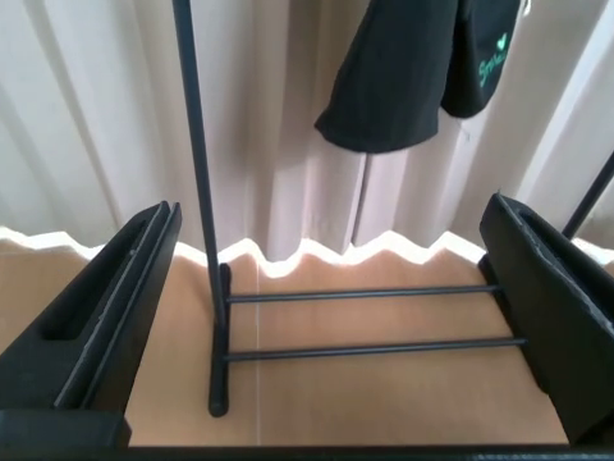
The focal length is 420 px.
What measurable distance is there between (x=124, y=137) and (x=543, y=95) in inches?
36.92

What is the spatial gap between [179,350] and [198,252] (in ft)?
0.984

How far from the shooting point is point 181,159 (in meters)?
0.987

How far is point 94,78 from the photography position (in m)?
0.840

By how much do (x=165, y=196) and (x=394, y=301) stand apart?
661mm

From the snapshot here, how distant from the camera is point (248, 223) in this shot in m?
1.143

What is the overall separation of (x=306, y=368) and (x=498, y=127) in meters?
0.743

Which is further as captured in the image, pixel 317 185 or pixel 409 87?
pixel 317 185

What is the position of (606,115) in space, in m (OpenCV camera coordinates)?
(0.713, -0.272, 1.002)

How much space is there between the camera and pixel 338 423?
0.896 meters

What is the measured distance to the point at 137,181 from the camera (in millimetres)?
1014

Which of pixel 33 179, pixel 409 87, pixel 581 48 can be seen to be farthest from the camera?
pixel 33 179

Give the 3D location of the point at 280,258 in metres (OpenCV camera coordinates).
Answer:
(-0.075, 0.077, 1.188)

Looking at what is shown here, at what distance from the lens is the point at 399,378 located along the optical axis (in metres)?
0.976

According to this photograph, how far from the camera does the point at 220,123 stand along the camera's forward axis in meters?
0.926

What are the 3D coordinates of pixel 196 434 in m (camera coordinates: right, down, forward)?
(-0.230, 0.424, 0.864)

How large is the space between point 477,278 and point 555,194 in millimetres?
316

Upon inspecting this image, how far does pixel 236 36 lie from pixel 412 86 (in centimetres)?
46.2

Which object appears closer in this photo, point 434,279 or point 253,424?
point 253,424

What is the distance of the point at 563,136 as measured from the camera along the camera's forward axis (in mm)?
1075

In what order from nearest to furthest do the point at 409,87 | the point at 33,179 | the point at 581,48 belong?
1. the point at 409,87
2. the point at 581,48
3. the point at 33,179

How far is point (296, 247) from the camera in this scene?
1.202m

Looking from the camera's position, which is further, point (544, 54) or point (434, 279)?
point (434, 279)
